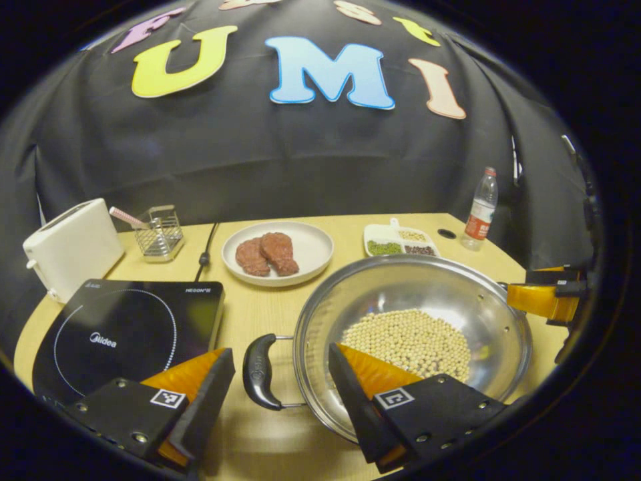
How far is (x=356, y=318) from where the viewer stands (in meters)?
0.250

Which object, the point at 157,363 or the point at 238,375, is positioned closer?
the point at 157,363

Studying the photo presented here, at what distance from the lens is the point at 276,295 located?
31.4cm

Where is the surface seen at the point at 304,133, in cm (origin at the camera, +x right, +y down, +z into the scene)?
(-3.1, -32.4, 50.4)

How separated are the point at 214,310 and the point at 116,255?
14.72 inches

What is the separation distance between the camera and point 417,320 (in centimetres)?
25.0

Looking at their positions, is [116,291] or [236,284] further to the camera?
[236,284]

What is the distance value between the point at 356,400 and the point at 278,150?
0.579 m

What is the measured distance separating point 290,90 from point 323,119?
13.1cm

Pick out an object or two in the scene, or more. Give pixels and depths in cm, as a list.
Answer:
- induction cooktop [129, 331]: 14.7 cm

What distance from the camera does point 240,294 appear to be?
307 millimetres

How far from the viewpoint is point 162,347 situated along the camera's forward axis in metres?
0.145

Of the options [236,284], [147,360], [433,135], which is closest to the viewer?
[147,360]

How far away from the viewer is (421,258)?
273mm

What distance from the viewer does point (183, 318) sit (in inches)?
7.36

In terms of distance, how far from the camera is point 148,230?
0.361 m

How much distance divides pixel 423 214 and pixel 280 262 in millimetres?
522

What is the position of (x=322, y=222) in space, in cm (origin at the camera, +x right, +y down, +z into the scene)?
(0.5, -5.2, 55.7)
